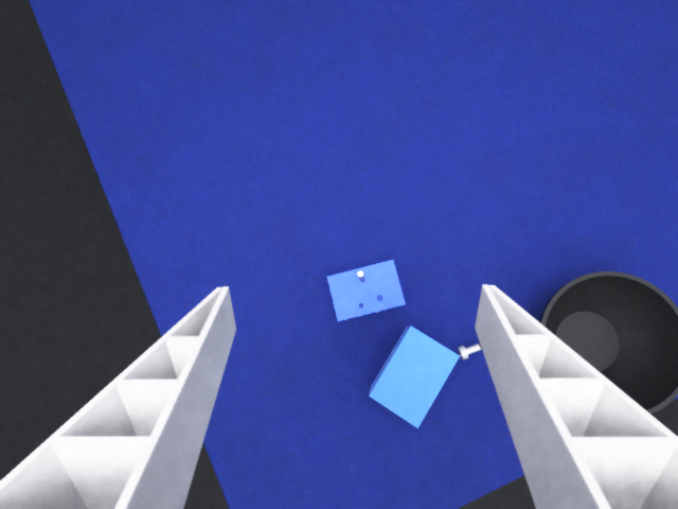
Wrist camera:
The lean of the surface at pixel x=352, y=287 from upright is 90 deg.
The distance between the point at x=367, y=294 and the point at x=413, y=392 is 0.098 m.
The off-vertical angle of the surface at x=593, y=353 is 90 deg.
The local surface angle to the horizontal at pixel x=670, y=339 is 72 deg.
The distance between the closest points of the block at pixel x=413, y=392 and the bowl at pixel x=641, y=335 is 0.061 m.
